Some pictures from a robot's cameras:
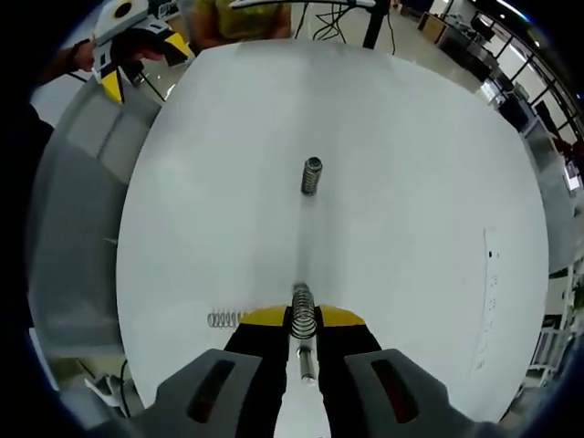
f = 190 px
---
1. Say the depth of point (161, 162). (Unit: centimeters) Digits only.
21.1
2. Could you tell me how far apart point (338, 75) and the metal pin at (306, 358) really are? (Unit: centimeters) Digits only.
41.0
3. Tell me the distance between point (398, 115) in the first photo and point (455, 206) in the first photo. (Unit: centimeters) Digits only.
16.8
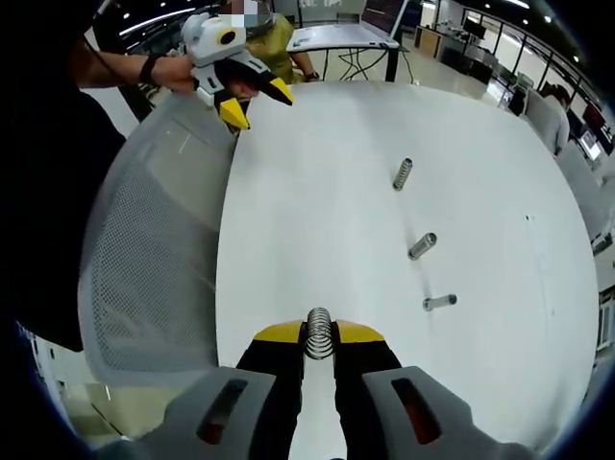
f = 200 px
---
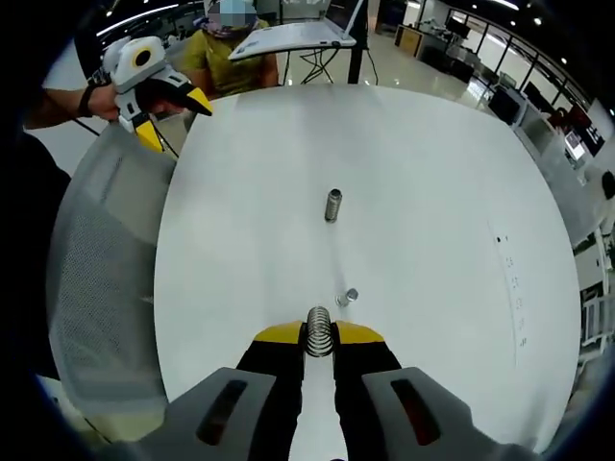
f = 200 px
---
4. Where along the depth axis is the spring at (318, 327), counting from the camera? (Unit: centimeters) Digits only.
11.3
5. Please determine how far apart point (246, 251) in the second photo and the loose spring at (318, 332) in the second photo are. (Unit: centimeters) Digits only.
18.3
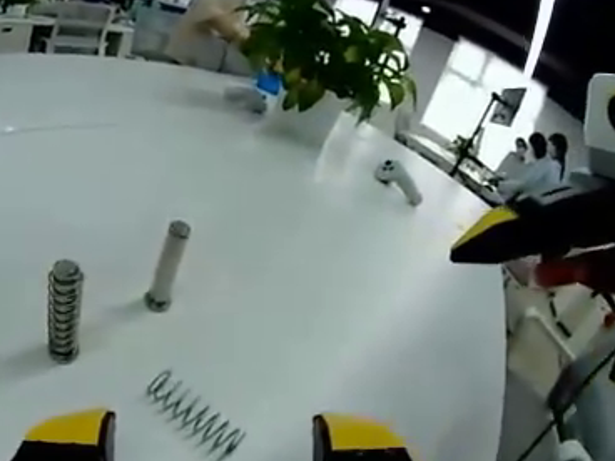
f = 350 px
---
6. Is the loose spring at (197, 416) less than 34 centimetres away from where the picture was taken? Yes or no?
Yes.
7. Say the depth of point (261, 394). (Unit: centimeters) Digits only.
17.9
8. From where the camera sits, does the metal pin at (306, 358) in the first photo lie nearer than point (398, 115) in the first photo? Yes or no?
Yes.
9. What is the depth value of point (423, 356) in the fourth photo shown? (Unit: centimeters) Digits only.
28.5
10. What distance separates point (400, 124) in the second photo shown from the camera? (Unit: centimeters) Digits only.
35.3
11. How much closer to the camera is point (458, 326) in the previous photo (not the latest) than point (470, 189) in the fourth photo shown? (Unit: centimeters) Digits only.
263.0
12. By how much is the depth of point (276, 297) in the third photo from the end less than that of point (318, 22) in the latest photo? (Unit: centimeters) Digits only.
37.2
